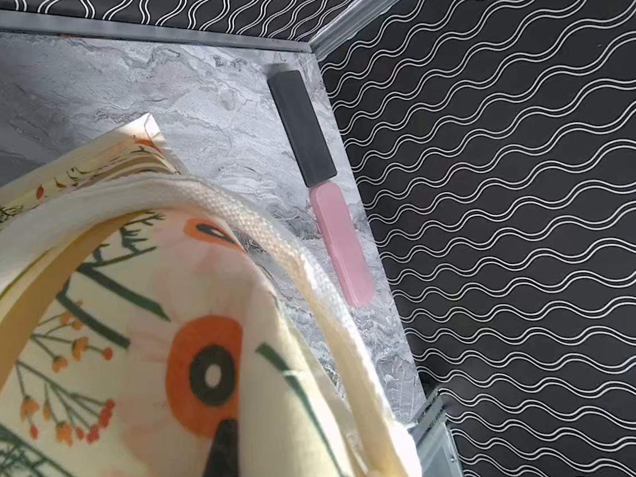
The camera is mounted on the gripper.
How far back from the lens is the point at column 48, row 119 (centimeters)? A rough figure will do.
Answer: 37 cm or so.
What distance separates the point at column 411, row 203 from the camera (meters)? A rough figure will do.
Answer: The depth is 0.81 m.
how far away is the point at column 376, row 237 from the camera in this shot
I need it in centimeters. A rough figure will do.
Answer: About 87 cm.
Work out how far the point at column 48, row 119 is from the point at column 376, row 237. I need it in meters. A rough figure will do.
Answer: Best guess: 0.66 m.
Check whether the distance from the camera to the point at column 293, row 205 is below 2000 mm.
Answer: Yes
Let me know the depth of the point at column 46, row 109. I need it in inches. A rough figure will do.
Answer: It's about 15 in away.
